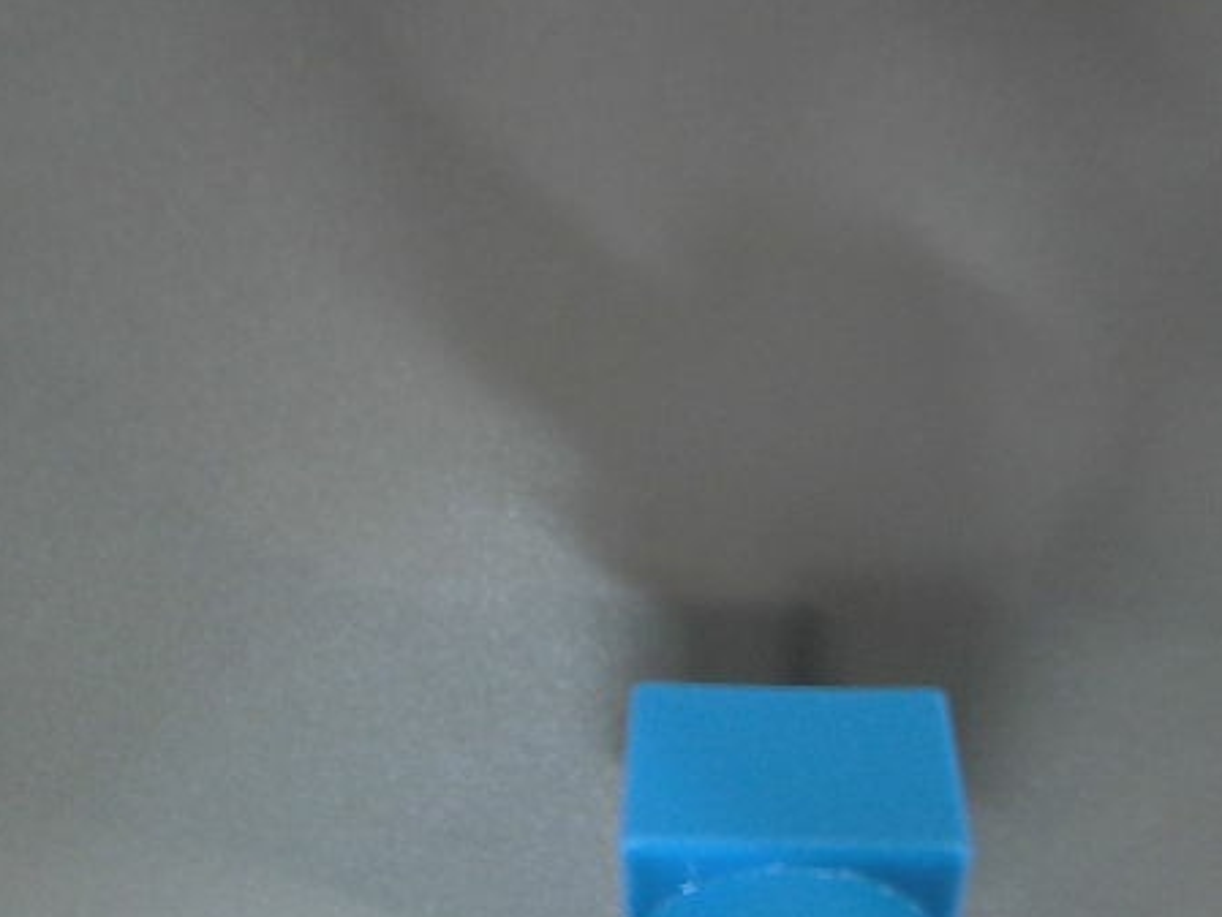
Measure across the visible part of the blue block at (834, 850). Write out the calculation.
Physical size ≈ 3.1 cm
Opposite edges: (624, 850), (970, 850)
Size in the image = 970 - 624 = 346 px
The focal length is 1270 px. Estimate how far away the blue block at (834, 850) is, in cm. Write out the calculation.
Depth = focal length × physical size / size in the image = 1270 × 3.1 / 346 = 11.4 cm
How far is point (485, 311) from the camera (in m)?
0.12
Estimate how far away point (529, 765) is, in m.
0.16
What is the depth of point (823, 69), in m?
0.11
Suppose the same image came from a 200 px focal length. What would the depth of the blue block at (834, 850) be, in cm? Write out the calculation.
Depth = focal length × physical size / size in the image = 200 × 3.1 / 346 = 1.8 cm
